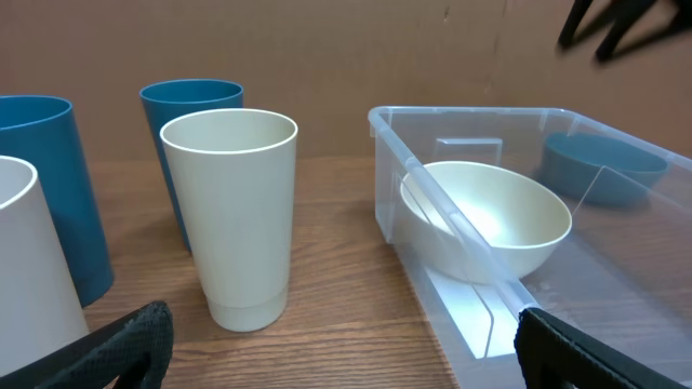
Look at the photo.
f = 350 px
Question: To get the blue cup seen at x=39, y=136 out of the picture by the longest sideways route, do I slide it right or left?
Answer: Right.

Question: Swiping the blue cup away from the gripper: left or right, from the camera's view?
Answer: Left.

